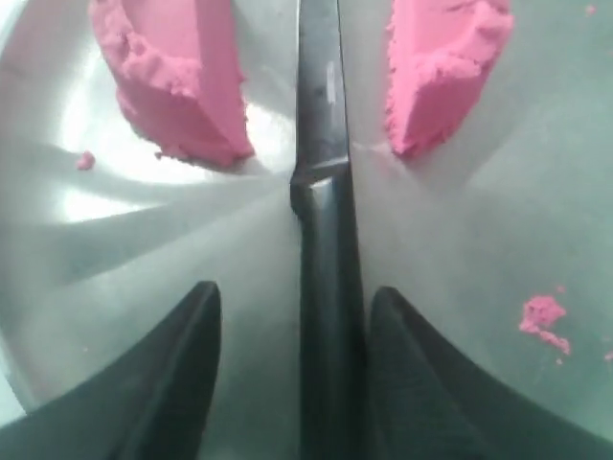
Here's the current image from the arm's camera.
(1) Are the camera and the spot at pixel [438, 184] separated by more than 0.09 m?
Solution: Yes.
